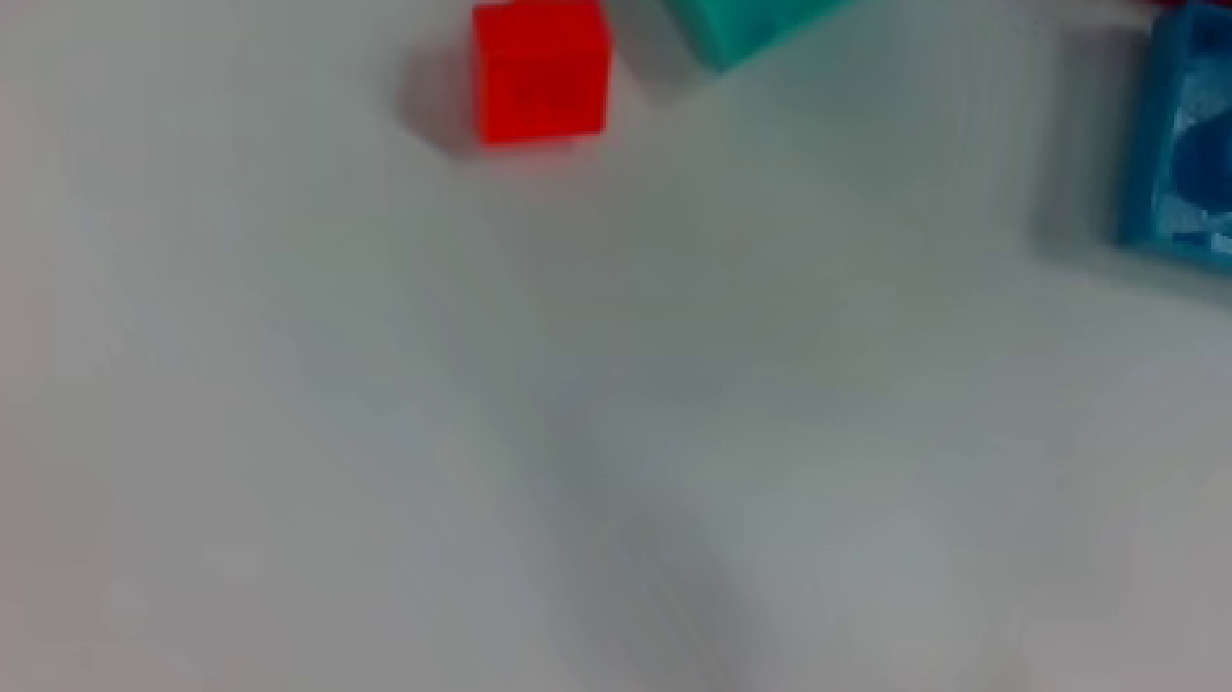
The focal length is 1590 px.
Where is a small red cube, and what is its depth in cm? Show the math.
Pixel: (543, 48)
Endpoints: (475, 72), (609, 72)
Span in pixels = 609 - 475 = 134 px
True span ~ 1.6 cm
Distance = focal length * true span / span in pixels = 1590 * 1.6 / 134 = 19.0 cm
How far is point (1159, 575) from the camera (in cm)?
20.7
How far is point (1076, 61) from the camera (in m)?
0.213
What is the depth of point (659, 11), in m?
0.207
